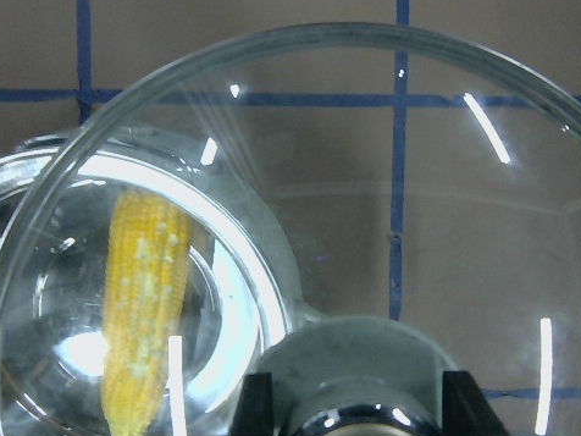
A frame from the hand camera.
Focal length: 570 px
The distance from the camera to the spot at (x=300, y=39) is 0.181m.
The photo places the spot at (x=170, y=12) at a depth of 0.426m.
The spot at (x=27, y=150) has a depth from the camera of 0.315m.
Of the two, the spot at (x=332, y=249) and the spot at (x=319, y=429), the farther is the spot at (x=332, y=249).
